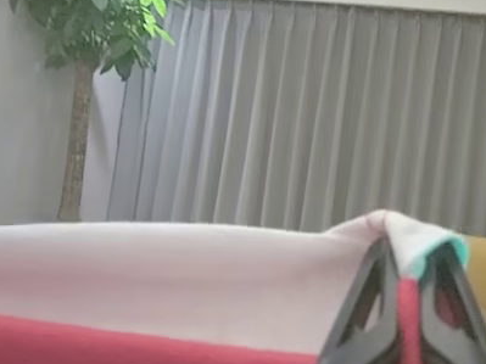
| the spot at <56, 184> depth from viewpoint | 4.022 m |
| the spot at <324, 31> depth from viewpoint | 4.100 m |
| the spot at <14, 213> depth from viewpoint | 3.675 m |
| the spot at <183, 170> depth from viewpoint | 4.419 m |
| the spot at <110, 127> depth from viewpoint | 4.486 m |
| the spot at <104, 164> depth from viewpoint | 4.459 m |
